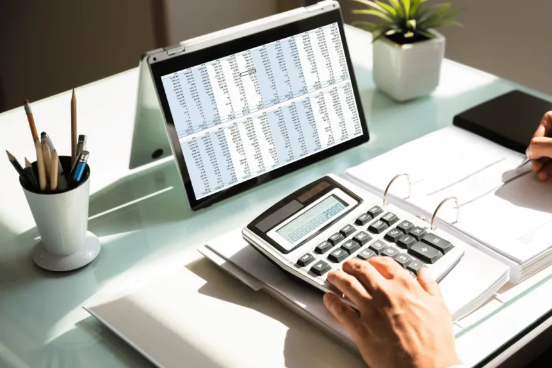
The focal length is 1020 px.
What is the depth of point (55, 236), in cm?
99.4
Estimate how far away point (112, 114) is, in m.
1.285
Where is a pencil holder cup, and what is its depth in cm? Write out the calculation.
Location: (62, 223)
Opposite edges: (59, 156), (66, 269)
Apparent size = √((66 − 59)² + (269 − 156)²) = 113 px
Physical size ≈ 11.1 cm
Distance from the camera = focal length × physical size / apparent size = 1020 × 11.1 / 113 = 100.2 cm
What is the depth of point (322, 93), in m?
1.190
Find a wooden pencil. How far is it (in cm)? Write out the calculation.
Location: (73, 128)
Opposite edges: (72, 167), (74, 88)
Apparent size = √((74 − 72)² + (167 − 88)²) = 79 px
Physical size ≈ 7.7 cm
Distance from the camera = focal length × physical size / apparent size = 1020 × 7.7 / 79 = 99.4 cm
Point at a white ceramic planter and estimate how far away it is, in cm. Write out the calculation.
Location: (408, 66)
Opposite edges: (373, 75), (443, 58)
Apparent size = √((443 − 373)² + (75 − 58)²) = 72 px
Physical size ≈ 9.5 cm
Distance from the camera = focal length × physical size / apparent size = 1020 × 9.5 / 72 = 134.6 cm
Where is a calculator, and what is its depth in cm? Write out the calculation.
Location: (346, 234)
Opposite edges: (246, 226), (464, 247)
Apparent size = √((464 − 246)² + (247 − 226)²) = 219 px
Physical size ≈ 21.6 cm
Distance from the camera = focal length × physical size / apparent size = 1020 × 21.6 / 219 = 100.6 cm
